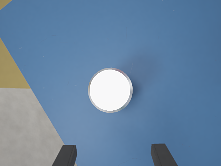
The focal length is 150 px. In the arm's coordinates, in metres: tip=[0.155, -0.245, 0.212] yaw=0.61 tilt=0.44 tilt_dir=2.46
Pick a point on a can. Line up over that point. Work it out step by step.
Can: pixel (110, 90)
Spot straight below the gripper: (125, 112)
Offset right in the picture ≈ -0.017 m
Offset up in the picture ≈ 0.050 m
Picture right, in the arm's axes = (cos(yaw), sin(yaw)) = (cos(0.61), sin(0.61)) = (0.820, 0.573)
Picture up, in the arm's axes = (-sin(yaw), cos(yaw)) = (-0.573, 0.820)
Move = offset right * picture right + offset up * picture up = -0.017 * (0.820, 0.573) + 0.050 * (-0.573, 0.820) = (-0.043, 0.031) m
Target = tip + move = (0.155, -0.245) + (-0.043, 0.031) = (0.112, -0.214) m
Distance to move = sqrt((-0.043)^2 + 0.031^2) = 0.053 m
Lined up before the move (within 0.02 m)? 0.053 >= 0.02, so no
